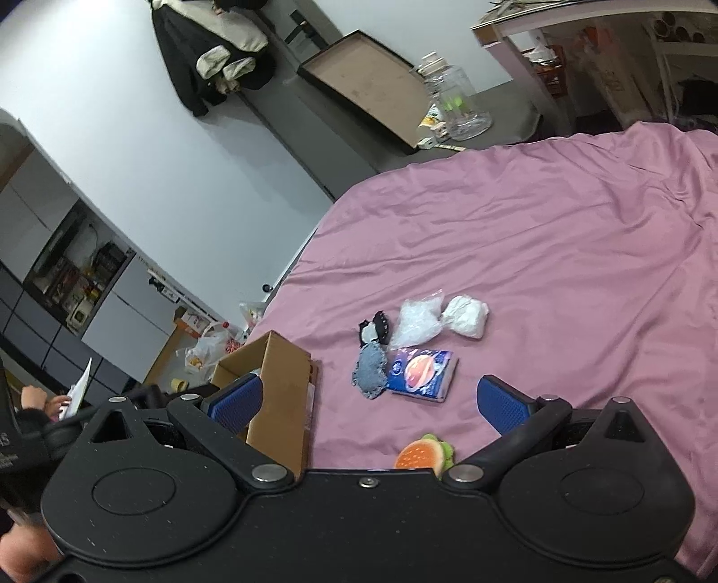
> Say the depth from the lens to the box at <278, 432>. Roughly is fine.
Estimated at 37 centimeters.
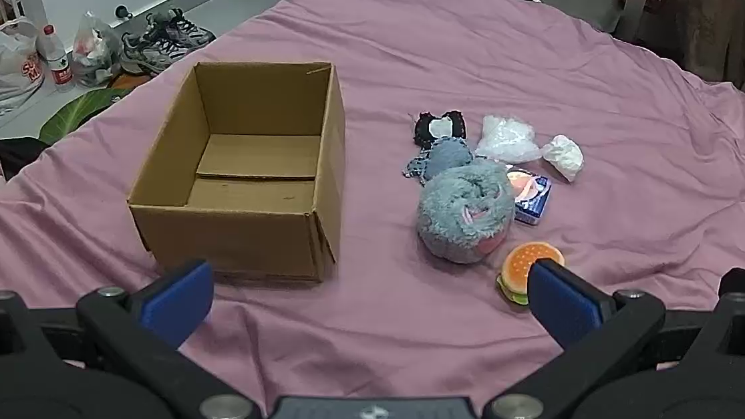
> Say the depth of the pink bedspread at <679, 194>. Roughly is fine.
Estimated at 50 centimeters.
